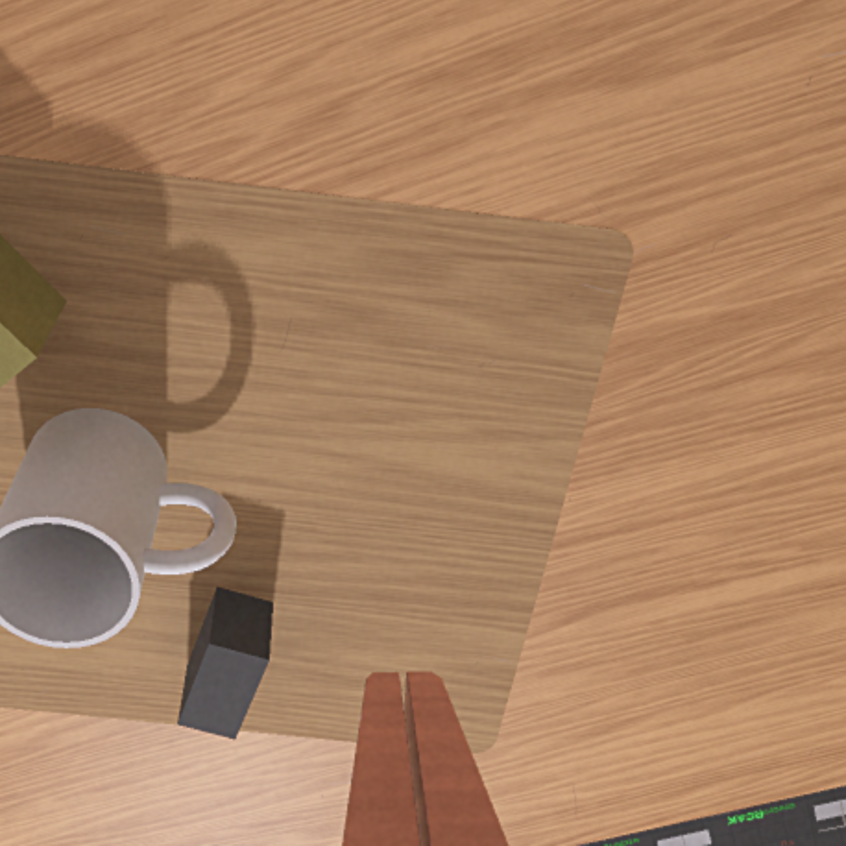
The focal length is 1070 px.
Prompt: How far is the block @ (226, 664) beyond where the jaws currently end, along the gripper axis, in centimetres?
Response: 31.9 centimetres forward.

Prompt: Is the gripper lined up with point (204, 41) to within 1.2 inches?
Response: No.

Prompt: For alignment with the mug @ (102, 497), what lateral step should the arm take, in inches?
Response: From here, 3.7 inches left.

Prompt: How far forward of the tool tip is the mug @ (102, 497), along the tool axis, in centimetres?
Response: The mug @ (102, 497) is 29.4 centimetres ahead.

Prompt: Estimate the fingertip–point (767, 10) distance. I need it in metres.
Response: 0.393 metres in a straight line.

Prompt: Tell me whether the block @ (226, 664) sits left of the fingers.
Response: Yes.

